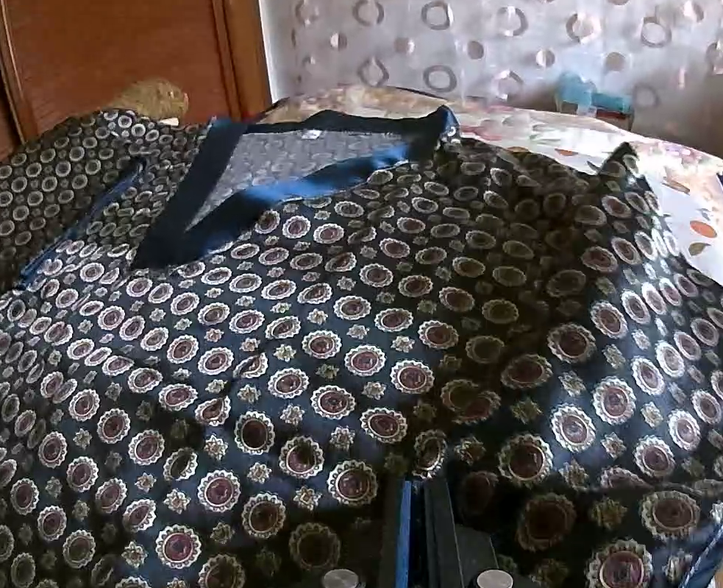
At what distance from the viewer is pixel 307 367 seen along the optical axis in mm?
163

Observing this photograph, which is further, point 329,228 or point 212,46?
point 212,46

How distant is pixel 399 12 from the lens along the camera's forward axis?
1804 mm

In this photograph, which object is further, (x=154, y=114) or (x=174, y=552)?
(x=154, y=114)

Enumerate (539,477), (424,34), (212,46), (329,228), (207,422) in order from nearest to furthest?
(539,477)
(207,422)
(329,228)
(212,46)
(424,34)

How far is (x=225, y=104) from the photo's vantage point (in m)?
1.290

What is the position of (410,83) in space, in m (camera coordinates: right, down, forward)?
(0.198, -0.995, 2.002)

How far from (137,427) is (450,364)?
0.382 ft

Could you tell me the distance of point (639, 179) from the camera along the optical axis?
8.95 inches

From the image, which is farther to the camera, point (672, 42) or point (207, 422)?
point (672, 42)

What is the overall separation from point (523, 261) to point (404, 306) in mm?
61

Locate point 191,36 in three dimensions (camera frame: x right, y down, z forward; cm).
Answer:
(-48.5, -73.0, 107.7)

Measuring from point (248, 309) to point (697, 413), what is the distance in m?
0.186

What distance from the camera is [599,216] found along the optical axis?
0.204 metres

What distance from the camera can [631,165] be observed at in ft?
0.768

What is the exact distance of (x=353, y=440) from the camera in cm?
14.0

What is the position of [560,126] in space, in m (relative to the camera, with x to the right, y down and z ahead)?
(0.534, -0.494, 1.162)

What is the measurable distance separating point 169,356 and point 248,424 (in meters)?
0.055

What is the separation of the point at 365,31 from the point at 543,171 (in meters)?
2.018

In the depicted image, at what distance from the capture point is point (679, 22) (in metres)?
1.305

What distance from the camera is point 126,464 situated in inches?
5.59

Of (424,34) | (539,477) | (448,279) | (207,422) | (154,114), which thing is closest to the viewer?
(539,477)

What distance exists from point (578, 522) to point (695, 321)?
0.117m
